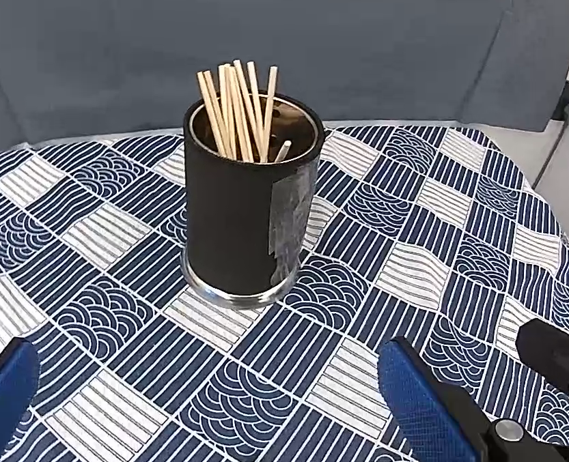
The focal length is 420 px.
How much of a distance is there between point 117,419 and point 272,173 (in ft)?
0.734

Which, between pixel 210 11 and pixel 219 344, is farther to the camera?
pixel 210 11

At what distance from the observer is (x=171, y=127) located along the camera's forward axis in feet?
1.793

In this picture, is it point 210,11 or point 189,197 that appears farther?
point 210,11

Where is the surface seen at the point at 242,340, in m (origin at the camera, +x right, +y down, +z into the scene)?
(-0.035, 0.096, 0.358)

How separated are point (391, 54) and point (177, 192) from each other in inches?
13.81

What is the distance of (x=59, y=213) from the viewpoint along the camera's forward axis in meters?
0.428

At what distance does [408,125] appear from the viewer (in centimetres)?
63.9

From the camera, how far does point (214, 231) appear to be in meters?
0.326

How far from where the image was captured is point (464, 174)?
0.588 metres

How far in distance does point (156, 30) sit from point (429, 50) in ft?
1.250

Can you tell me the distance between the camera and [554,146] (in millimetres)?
772

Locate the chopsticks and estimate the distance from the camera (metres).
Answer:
(242, 114), 0.337 metres

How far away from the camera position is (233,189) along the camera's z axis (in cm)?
29.0

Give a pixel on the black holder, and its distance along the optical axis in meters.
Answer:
[249, 216], 0.305 meters

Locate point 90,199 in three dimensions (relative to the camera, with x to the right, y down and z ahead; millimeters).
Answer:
(-224, -37, 450)

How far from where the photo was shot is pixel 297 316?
1.265 ft

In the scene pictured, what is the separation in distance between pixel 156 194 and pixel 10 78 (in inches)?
9.73

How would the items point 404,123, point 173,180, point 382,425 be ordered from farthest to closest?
point 404,123, point 173,180, point 382,425
